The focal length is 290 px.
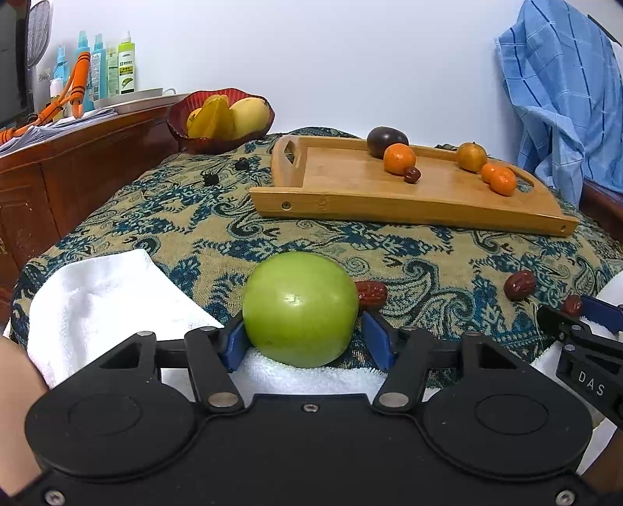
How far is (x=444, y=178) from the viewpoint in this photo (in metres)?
0.363

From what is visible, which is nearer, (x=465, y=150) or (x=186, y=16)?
(x=465, y=150)

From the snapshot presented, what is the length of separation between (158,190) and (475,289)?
36.4 cm

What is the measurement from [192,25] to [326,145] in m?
0.571

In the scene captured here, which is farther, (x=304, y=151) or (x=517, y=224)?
(x=304, y=151)

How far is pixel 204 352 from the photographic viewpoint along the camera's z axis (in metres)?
0.084

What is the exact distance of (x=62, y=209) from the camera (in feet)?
0.966

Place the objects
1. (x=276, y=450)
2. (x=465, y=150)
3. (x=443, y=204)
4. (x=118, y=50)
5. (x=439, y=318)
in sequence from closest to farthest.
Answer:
(x=276, y=450) → (x=439, y=318) → (x=443, y=204) → (x=465, y=150) → (x=118, y=50)

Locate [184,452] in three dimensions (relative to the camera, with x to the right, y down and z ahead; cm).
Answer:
(-2.4, 4.0, 4.1)

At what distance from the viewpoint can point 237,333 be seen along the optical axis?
0.116m

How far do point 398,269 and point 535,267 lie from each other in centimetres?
14.5

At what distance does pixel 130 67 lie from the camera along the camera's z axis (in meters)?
0.522

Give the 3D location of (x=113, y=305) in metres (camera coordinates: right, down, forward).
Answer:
(-0.123, 0.037, 0.149)

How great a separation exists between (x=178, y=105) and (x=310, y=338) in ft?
1.956

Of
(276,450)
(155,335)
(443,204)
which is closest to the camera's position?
(276,450)

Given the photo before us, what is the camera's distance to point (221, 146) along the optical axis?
48.5cm

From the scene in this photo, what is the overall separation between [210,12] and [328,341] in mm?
847

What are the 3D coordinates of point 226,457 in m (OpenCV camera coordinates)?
(-0.016, 0.040, 0.042)

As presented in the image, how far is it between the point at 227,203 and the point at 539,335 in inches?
11.79

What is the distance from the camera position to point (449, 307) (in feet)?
0.588

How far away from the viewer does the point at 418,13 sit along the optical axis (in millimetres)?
554

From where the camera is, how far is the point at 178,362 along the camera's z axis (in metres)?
0.091

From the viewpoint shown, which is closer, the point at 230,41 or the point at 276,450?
the point at 276,450
